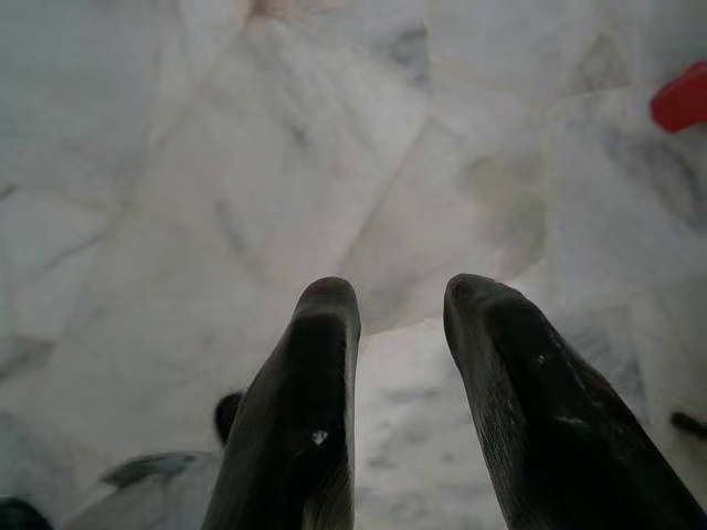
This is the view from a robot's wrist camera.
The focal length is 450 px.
Query: How far off is the point at (521,352) from whoever took this picture? Use mm.
Result: 65 millimetres
Query: Estimate depth: the point at (196,345). Use mm.
Result: 635 millimetres
Query: Checking: how far is the point at (435,126) from my camera right now? Use mm.
Result: 709 millimetres
Query: Report the depth value at the point at (231,124). Use mm.
Result: 682 millimetres
Query: how about the point at (681,370), is it farther than 320 millimetres from the camera
(yes/no)
Result: yes
Query: Depth to the point at (154,114), please. Use mm.
Result: 687 millimetres
Query: For this image, determine the depth of the point at (324,265). Use mm.
Result: 667 millimetres
